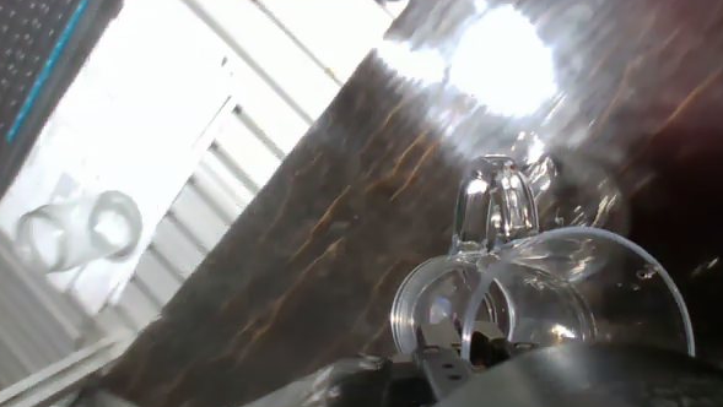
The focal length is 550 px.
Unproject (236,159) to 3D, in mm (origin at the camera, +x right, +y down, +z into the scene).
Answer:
(-118, -41, 526)

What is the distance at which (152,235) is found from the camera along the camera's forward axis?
0.556 m

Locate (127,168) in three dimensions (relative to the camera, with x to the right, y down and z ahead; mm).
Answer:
(-234, -35, 558)

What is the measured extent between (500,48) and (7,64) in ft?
1.582

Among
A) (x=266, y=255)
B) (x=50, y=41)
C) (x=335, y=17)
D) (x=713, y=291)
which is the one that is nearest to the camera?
(x=713, y=291)

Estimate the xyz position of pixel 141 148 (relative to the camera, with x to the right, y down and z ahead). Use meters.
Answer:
(-0.217, -0.054, 0.552)

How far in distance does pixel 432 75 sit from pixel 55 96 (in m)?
0.387

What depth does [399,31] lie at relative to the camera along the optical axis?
0.474m

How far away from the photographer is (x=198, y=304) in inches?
21.40

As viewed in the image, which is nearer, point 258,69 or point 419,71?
point 419,71

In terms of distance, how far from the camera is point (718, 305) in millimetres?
422

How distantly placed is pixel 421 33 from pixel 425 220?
157 mm

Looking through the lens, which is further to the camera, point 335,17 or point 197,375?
point 197,375

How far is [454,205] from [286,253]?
0.532ft

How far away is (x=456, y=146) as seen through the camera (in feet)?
1.534

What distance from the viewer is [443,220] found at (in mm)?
474

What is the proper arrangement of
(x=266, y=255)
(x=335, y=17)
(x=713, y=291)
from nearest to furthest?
(x=713, y=291), (x=335, y=17), (x=266, y=255)

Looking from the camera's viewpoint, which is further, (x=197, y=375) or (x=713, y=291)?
(x=197, y=375)

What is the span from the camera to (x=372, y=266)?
1.620 ft

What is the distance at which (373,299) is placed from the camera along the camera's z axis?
495 mm

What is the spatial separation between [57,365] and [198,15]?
397mm

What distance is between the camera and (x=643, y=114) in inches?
16.84

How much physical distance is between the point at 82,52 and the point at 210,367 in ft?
1.113
